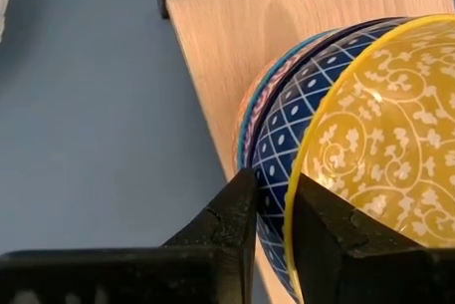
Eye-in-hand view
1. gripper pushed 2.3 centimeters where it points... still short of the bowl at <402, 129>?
yes
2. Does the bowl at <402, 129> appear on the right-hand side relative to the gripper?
yes
